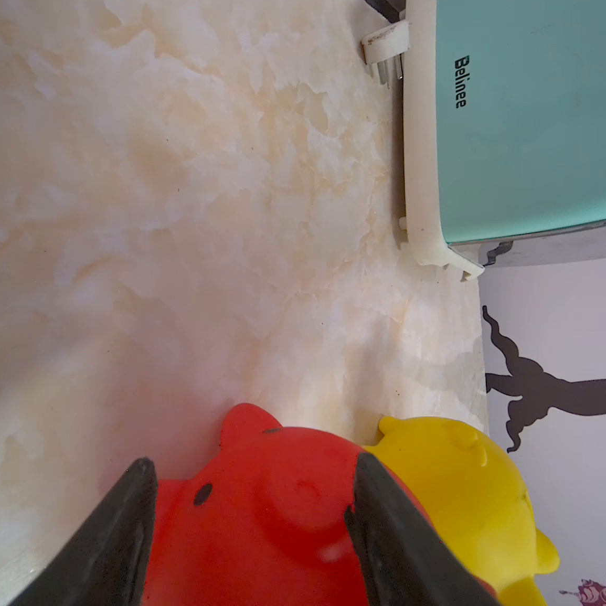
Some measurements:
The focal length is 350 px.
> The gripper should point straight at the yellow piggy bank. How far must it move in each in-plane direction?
Right by 13.4 centimetres and down by 11.7 centimetres
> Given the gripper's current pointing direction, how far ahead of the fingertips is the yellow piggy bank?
7.8 centimetres
